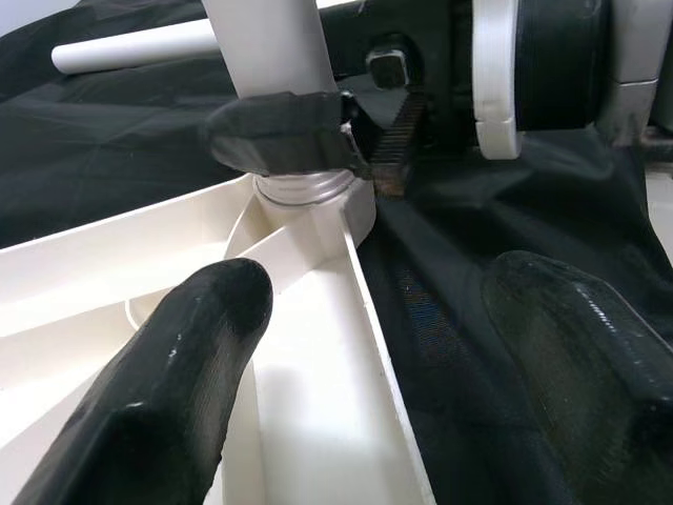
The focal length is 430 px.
pixel [16, 308] depth value	18 centimetres.
pixel [575, 35] depth value	10 centimetres.
pixel [509, 437] depth value	13 centimetres.
pixel [312, 189] depth value	16 centimetres.
pixel [130, 18] depth value	45 centimetres.
